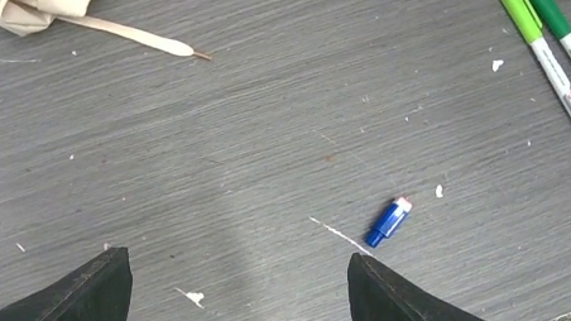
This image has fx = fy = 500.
After a 180-degree roll of the camera about its lens axis, is the green cap @ (516, 1) pictured to the right or left of the blue pen cap @ (401, 207)?
Left.
Judged from the camera's view, is the sentence 'the blue pen cap @ (401, 207) is not on the gripper's right' true or false?
False.
In a y-up frame laid over the photo, is the y component of the offset vector from the green cap @ (516, 1) toward the blue pen cap @ (401, 207) positive or negative?
Negative.
